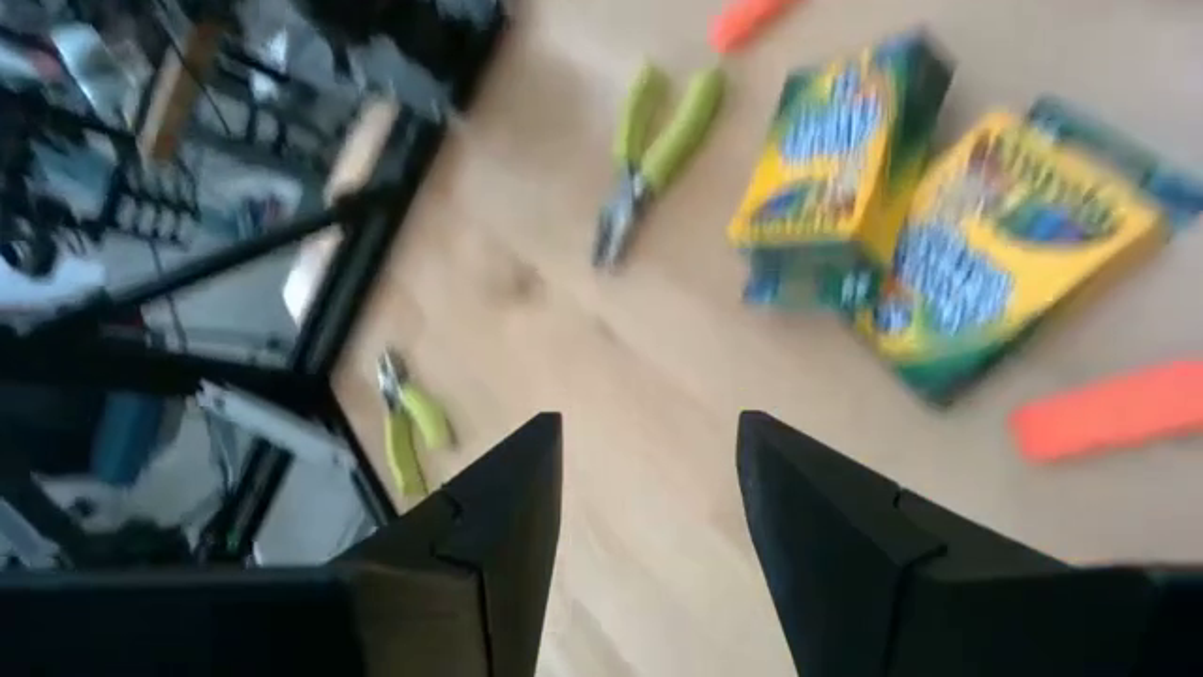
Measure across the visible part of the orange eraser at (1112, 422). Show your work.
Actual size ≈ 2.2 cm
Edges: (1104, 383), (1117, 445)
Size in pixels = √((1117 − 1104)² + (445 − 383)²) = 63 px
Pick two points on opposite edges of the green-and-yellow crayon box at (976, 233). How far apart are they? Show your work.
Actual size ≈ 7.1 cm
Edges: (925, 177), (1049, 314)
Size in pixels = √((1049 − 925)² + (314 − 177)²) = 185 px
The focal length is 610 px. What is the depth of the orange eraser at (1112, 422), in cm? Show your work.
Depth = focal length × actual size / size in pixels = 610 × 2.2 / 63 = 21.3 cm
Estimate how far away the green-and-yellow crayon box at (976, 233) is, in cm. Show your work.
Depth = focal length × actual size / size in pixels = 610 × 7.1 / 185 = 23.4 cm
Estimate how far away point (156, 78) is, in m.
1.48
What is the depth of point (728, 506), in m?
0.31
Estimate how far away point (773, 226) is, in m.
0.27
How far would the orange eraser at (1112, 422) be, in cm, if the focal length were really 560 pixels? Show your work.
Depth = focal length × actual size / size in pixels = 560 × 2.2 / 63 = 19.6 cm
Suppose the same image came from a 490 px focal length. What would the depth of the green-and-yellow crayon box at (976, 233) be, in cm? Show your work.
Depth = focal length × actual size / size in pixels = 490 × 7.1 / 185 = 18.8 cm
